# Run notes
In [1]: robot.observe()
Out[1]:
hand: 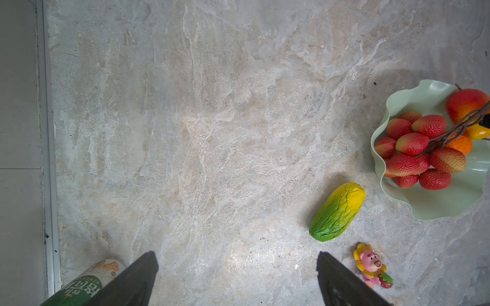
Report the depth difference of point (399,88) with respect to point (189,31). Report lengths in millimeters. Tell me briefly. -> Just about 53 mm.
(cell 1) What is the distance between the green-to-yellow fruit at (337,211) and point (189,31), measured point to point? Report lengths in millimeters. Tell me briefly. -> 404 mm or so.
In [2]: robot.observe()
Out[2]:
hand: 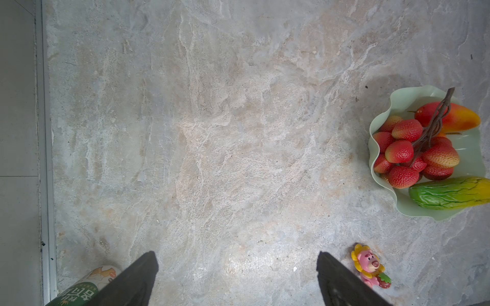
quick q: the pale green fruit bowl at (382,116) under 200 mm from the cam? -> no
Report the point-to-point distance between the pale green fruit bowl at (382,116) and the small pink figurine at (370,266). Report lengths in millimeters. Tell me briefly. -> They're about 260 mm apart.
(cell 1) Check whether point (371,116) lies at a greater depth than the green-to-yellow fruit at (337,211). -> yes
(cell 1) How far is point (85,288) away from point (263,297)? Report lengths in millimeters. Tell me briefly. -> It's about 277 mm.
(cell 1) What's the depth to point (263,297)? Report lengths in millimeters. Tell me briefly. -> The camera is 321 mm from point (263,297).
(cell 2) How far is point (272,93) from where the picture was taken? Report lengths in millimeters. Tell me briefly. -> 341 mm.
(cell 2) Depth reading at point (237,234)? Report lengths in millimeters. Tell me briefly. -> About 318 mm from the camera.
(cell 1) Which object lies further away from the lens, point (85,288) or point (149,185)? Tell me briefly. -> That's point (149,185).
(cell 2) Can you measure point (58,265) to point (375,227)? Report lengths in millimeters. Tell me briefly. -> I get 585 mm.
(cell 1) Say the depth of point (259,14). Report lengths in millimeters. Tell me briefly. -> About 330 mm.
